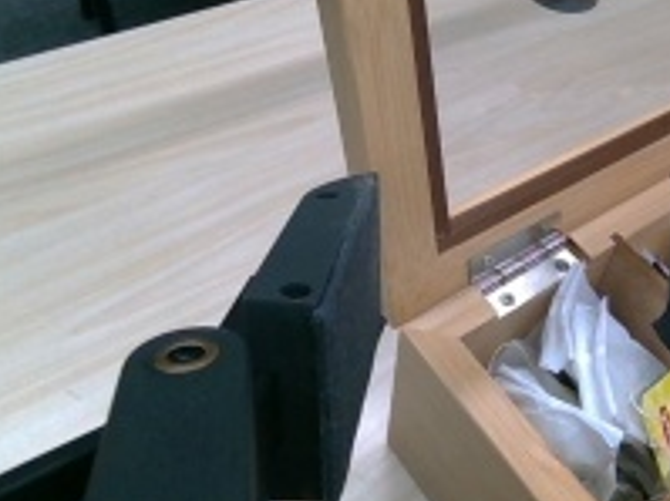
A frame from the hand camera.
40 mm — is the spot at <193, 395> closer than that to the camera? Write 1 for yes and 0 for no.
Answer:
0
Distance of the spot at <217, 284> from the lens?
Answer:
313 mm
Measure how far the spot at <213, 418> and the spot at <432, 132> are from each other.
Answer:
135 mm
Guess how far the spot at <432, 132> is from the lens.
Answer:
188 mm
